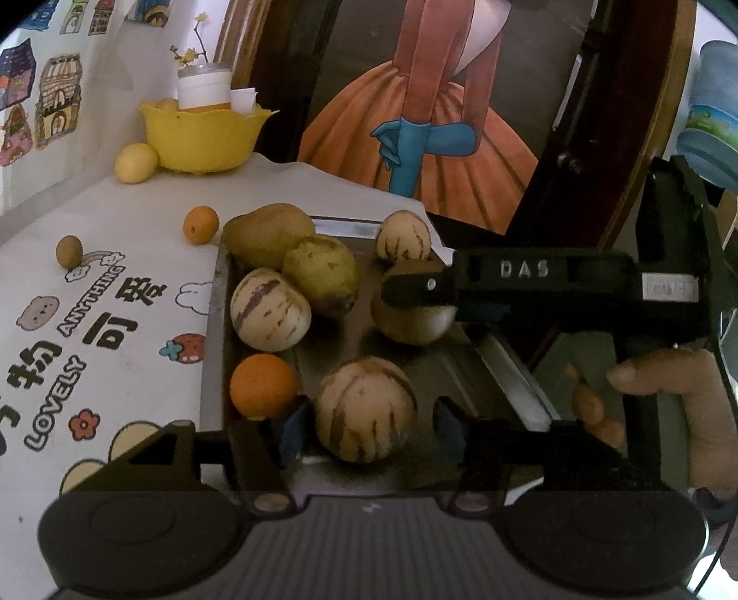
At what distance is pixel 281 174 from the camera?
0.50 m

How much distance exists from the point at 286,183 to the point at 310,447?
420 mm

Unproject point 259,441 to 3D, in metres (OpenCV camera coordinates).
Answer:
(-0.031, 0.033, 0.087)

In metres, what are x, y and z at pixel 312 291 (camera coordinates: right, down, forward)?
(-0.037, -0.018, 0.212)

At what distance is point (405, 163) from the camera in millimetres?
786

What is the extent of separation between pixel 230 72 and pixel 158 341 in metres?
0.42

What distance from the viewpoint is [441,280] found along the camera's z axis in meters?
0.17

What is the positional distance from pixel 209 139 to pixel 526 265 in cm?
43.0

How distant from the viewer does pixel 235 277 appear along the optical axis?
243 mm

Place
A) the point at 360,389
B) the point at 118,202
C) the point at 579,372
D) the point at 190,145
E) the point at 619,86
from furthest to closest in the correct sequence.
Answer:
the point at 619,86, the point at 190,145, the point at 118,202, the point at 579,372, the point at 360,389

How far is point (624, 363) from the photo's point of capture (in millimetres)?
135

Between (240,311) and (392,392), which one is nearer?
(392,392)

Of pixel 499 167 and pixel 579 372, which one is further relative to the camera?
pixel 499 167

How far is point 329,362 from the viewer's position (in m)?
0.21

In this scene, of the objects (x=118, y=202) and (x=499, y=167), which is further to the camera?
(x=499, y=167)

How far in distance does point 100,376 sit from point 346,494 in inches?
5.81

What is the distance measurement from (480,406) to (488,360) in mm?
47

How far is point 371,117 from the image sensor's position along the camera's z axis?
712 mm

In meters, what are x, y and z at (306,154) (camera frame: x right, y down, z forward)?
(-0.160, -0.407, 0.761)

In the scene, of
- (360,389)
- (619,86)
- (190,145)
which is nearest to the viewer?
(360,389)

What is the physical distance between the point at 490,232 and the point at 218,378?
2.970ft

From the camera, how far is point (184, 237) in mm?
282

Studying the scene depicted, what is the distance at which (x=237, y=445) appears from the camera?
8.4cm
